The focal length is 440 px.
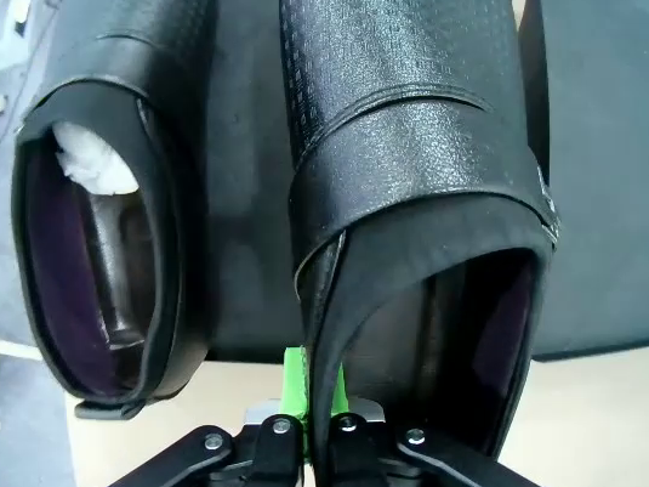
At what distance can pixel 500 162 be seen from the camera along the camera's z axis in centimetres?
9.3

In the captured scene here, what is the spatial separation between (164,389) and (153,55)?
124mm

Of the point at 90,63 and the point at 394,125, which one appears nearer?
the point at 394,125

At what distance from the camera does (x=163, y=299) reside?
0.144m

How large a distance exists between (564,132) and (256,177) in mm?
170

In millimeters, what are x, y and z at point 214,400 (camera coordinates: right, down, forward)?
(-78, 112, 293)

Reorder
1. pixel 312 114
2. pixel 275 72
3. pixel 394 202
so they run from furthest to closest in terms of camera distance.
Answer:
pixel 275 72
pixel 312 114
pixel 394 202

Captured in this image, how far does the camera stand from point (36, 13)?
1201mm

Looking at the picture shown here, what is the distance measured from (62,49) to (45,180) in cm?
5.5

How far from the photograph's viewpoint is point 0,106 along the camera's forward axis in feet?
3.850

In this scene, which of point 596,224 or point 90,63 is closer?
point 90,63

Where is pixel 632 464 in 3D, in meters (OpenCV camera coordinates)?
(0.283, 0.194, 0.288)

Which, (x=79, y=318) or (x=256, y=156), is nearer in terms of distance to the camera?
(x=79, y=318)

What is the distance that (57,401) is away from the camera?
1142mm

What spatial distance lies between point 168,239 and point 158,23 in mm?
81

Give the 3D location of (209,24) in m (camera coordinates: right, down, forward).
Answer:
(-0.049, -0.097, 0.172)

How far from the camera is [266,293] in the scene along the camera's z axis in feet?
0.748

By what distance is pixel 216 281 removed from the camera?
0.227 meters

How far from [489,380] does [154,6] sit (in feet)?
0.572

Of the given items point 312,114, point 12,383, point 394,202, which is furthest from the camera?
point 12,383

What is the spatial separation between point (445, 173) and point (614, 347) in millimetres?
236

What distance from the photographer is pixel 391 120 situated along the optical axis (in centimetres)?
9.8

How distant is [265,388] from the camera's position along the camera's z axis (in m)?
0.293
